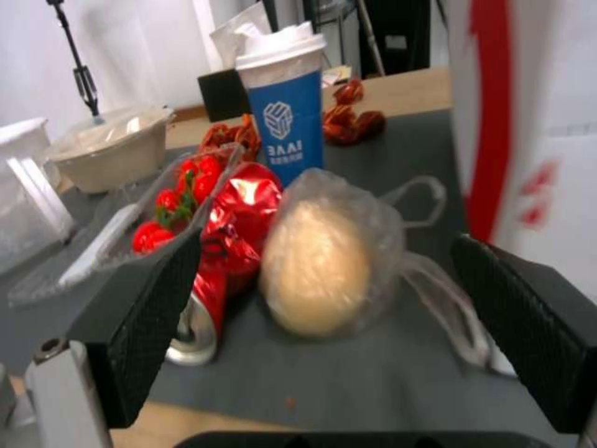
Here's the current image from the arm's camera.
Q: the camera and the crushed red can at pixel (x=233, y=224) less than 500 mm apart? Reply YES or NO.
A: YES.
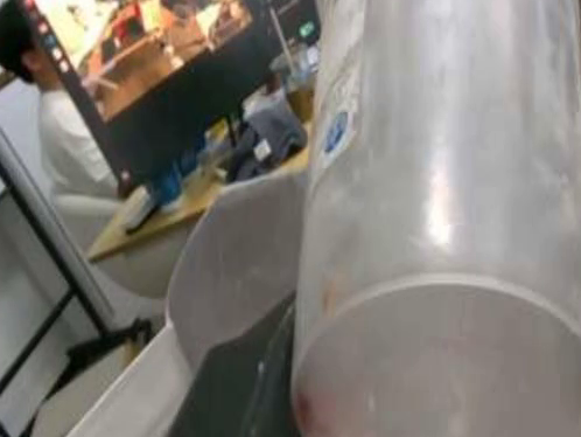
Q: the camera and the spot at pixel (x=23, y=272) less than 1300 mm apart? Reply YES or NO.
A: NO.
